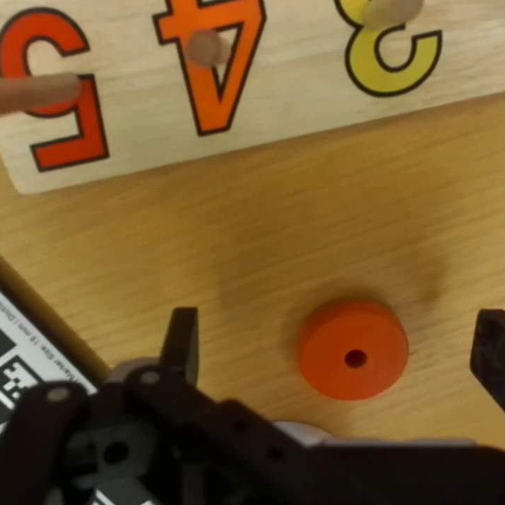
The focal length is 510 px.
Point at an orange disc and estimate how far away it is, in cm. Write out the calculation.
Position in the image: (352, 346)
Endpoints: (299, 350), (408, 350)
Apparent size = 408 - 299 = 109 px
True size ~ 3.7 cm
Distance from the camera = focal length * true size / apparent size = 510 * 3.7 / 109 = 17.3 cm
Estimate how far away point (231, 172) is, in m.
0.158
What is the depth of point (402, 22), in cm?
13.0
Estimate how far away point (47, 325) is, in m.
0.179
